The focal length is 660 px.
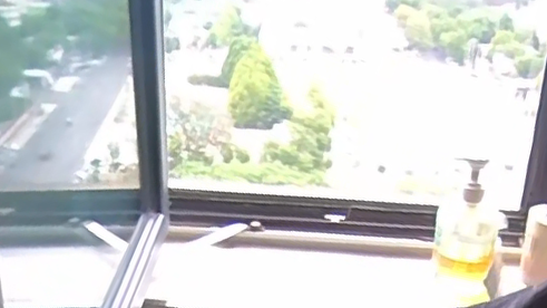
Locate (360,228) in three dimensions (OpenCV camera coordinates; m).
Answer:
(0.128, 0.109, 0.973)

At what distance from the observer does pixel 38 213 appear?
38.90 inches

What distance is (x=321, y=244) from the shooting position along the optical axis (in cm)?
95.4

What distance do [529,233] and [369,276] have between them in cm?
22.8

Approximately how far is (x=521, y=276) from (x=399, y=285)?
16.8 centimetres

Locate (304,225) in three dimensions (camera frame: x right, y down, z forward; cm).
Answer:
(4.6, 10.6, 97.5)

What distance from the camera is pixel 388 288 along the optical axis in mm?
960

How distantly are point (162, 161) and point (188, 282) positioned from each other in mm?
223

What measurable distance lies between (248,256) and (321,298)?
12.7 cm

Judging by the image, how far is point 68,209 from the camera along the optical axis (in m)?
0.989

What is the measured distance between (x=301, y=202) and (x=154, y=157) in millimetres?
261

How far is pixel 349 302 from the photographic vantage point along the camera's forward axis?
3.222ft

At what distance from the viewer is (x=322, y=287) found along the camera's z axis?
0.977m

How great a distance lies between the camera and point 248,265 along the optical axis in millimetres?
974

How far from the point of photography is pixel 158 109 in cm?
80.8

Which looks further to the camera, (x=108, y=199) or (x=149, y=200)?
(x=108, y=199)

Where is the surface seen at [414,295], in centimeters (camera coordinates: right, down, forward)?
(20.5, 20.5, 95.8)

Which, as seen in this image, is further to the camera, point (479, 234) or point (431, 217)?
point (431, 217)

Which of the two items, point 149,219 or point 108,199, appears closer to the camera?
point 149,219

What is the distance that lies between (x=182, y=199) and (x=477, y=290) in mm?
452

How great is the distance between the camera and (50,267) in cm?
94.7
